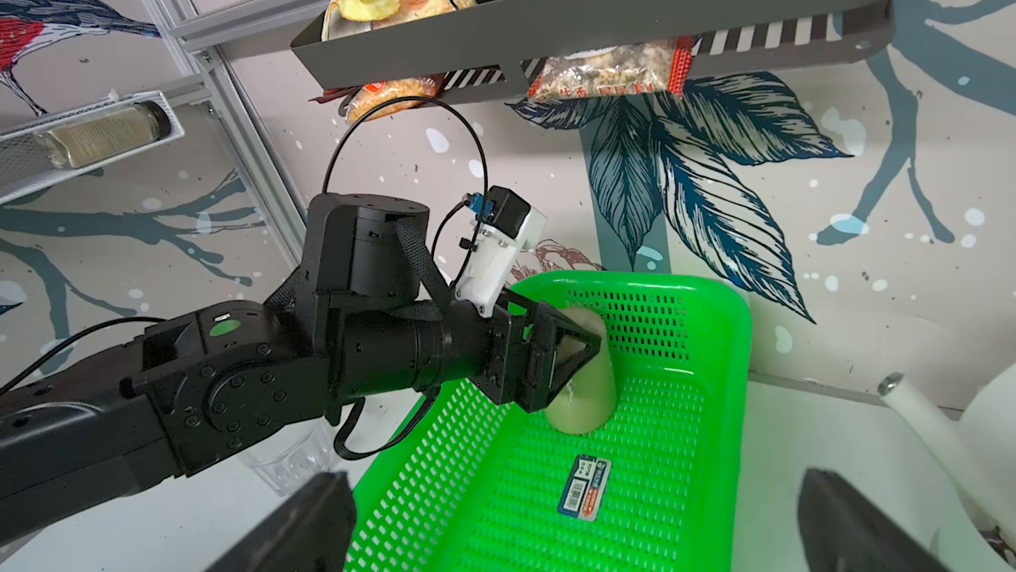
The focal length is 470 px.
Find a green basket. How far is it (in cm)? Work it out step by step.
Pixel: (468, 569)
Edge pixels: (387, 452), (736, 482)
Apparent size = sqrt((736 - 387)^2 + (482 - 452)^2) = 350 px
Actual size ≈ 25.8 cm
Distance from the camera = focal length * actual size / apparent size = 470 * 25.8 / 350 = 34.6 cm
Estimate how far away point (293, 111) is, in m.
0.675
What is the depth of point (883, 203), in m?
0.403
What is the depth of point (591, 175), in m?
0.519
